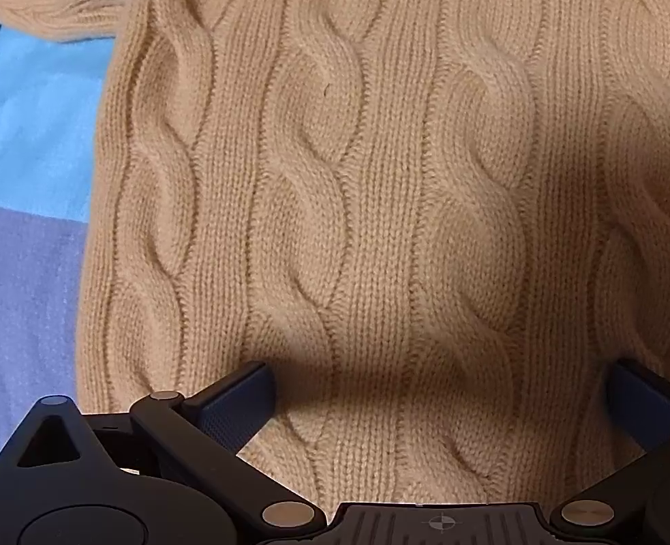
[request] Please compute the straight-line distance between the blue-and-grey bedspread at (3, 162) and the point at (379, 292). Use centimeters. Say it as you would aloud.
[reply] Twenty-three centimetres
[request] Along the viewing direction, how far away is the blue-and-grey bedspread at (3, 162)? Use centimeters. Say it as you would aloud.
[reply] Twenty-four centimetres
[request] Say the depth of the point at (647, 131). Use centimeters. Say it as you would aloud.
[reply] Thirteen centimetres
[request] i need the depth for the point at (510, 292)
Use centimeters. Say it as you would aloud.
[reply] Fourteen centimetres
[request] Seen from the camera, which is farther off, the point at (626, 419) or the point at (379, 292)?
[reply] The point at (379, 292)
[request] how far is it the point at (626, 419) to the point at (510, 292)
Use centimeters. Say it as you would aloud.
[reply] Five centimetres
